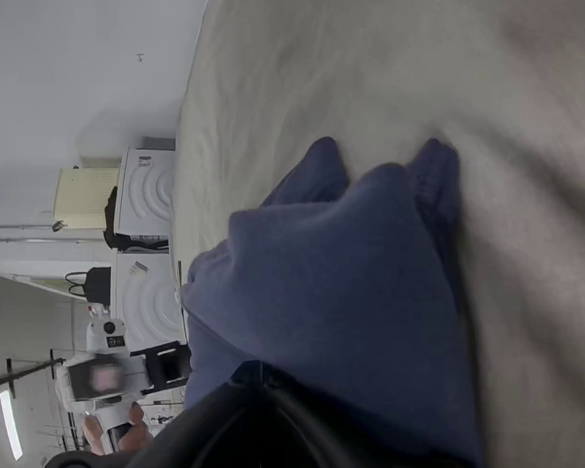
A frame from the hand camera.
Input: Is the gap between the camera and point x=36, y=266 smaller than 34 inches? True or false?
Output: false
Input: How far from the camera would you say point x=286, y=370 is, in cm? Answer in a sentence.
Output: Along the camera's viewing axis, point x=286, y=370 is 8.8 centimetres out.
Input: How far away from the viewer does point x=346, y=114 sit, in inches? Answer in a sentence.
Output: Measured from the camera, point x=346, y=114 is 3.3 inches away.
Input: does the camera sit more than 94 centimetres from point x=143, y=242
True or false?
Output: true
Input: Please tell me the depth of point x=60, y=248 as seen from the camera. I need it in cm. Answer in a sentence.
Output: The estimated depth of point x=60, y=248 from the camera is 171.5 centimetres.
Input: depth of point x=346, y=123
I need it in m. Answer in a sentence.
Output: Looking through the camera, point x=346, y=123 is about 0.085 metres away.
